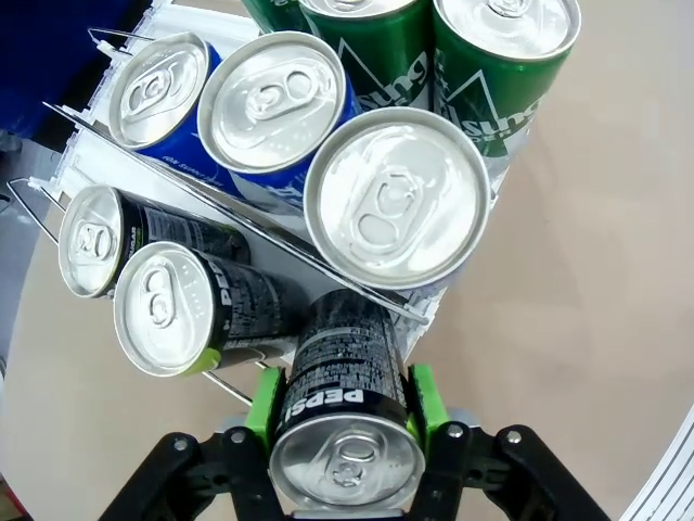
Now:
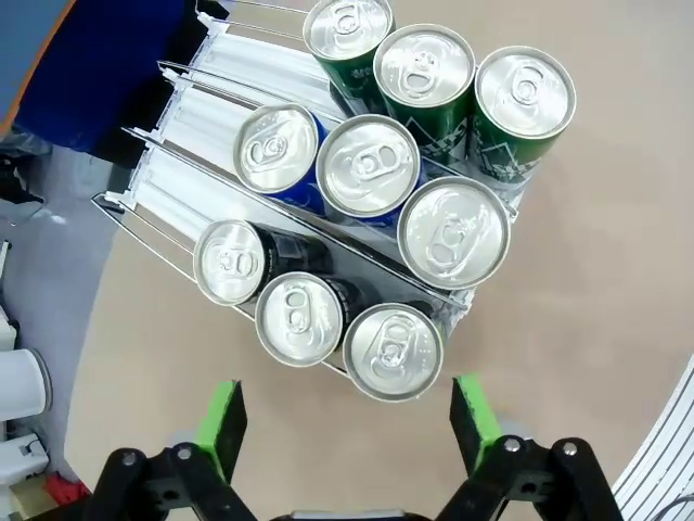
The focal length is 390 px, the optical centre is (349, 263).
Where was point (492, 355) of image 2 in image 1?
[462, 383]
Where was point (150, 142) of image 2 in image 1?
[79, 123]
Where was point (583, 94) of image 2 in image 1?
[576, 66]
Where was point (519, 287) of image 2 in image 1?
[498, 296]
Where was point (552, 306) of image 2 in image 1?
[539, 322]
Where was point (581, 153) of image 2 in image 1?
[575, 133]
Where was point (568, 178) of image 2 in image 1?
[560, 162]
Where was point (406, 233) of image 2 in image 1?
[319, 198]
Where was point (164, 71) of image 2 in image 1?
[98, 43]
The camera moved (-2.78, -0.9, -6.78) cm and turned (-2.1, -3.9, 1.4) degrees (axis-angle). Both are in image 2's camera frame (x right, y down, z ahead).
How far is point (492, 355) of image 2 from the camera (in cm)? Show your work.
Same point in image 1: (462, 383)
Lens distortion: too large to triangulate
Depth by eye ~ 29.9 cm
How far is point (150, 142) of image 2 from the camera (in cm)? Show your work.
Same point in image 1: (79, 123)
Lens distortion: too large to triangulate
Depth by eye ~ 38.9 cm
